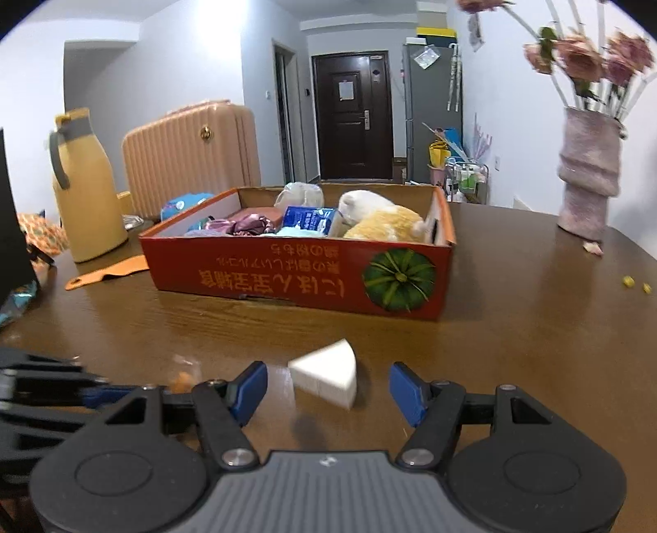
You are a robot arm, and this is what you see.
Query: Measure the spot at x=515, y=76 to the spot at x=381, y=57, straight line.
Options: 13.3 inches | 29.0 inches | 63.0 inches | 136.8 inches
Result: 136.8 inches
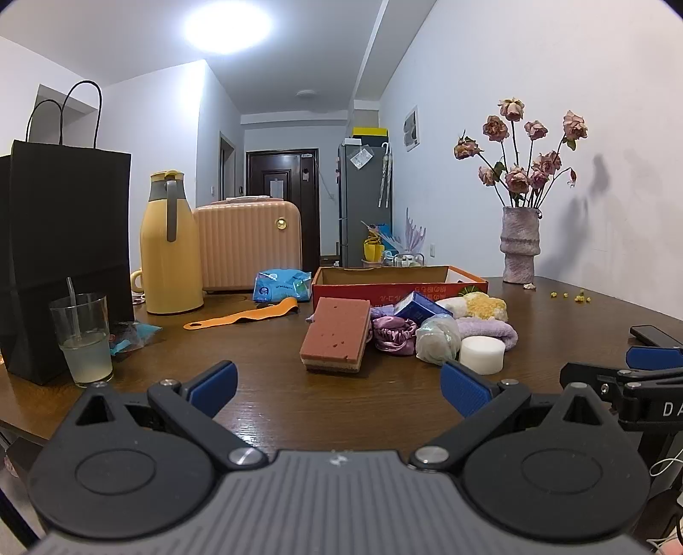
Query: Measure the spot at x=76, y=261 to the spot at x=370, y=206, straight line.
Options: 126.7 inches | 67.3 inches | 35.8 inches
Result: 126.7 inches
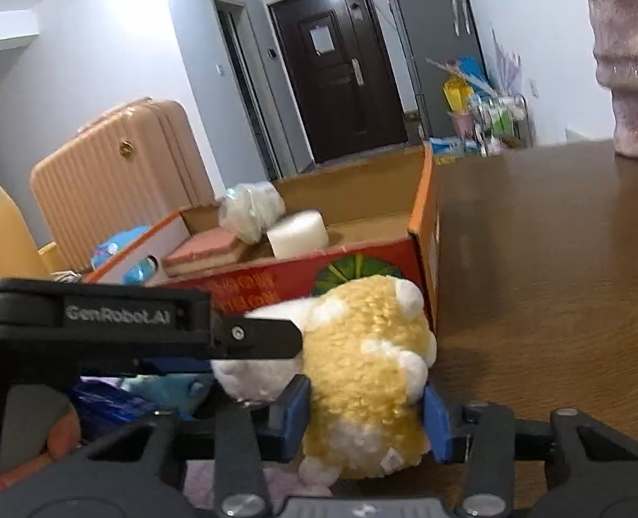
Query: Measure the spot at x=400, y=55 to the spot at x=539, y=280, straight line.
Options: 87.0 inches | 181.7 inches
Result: 181.7 inches
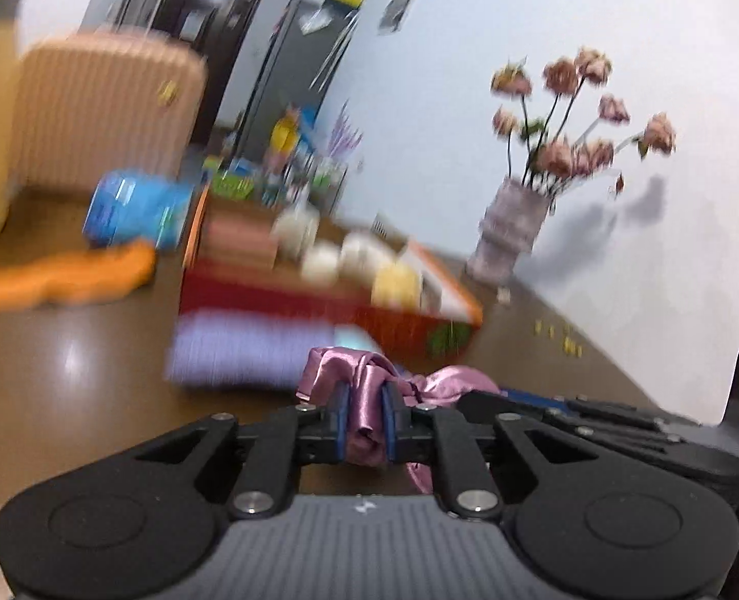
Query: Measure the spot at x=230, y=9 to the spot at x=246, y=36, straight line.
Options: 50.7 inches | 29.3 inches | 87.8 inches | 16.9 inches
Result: 16.9 inches
